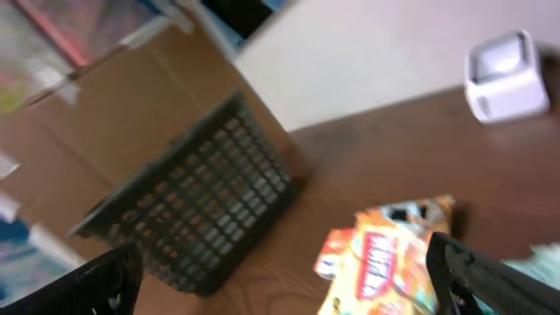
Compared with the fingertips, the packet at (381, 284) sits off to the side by 11.6 cm right.
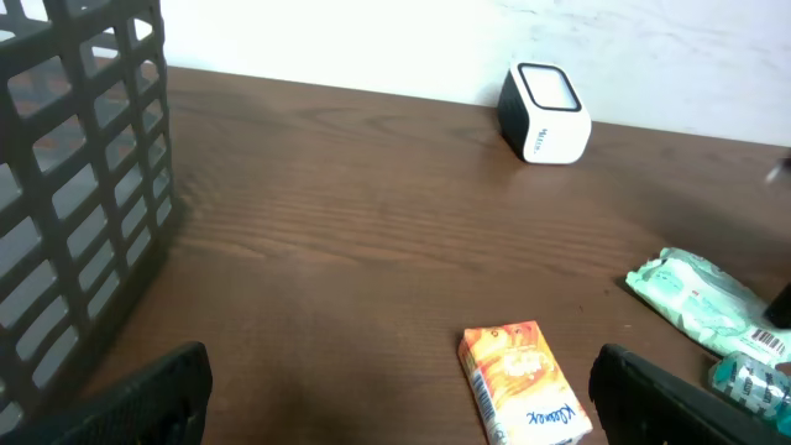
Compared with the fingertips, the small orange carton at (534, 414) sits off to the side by 7.8 cm right.
